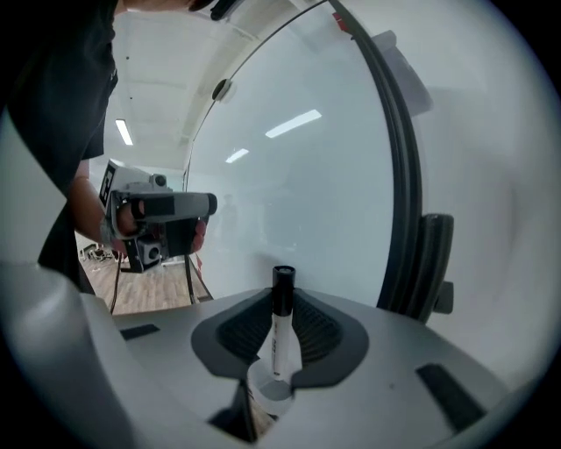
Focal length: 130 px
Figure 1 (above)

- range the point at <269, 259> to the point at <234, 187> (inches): 7
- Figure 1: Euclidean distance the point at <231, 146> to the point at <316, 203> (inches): 11
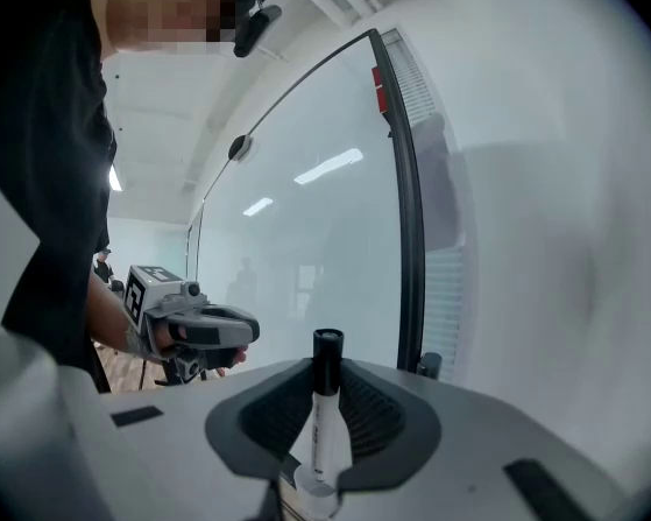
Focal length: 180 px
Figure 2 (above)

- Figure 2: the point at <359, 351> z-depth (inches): 7
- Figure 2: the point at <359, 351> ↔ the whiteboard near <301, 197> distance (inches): 10
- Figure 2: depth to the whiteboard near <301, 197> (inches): 11
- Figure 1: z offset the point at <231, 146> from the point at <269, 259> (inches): 4
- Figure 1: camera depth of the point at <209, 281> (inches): 17
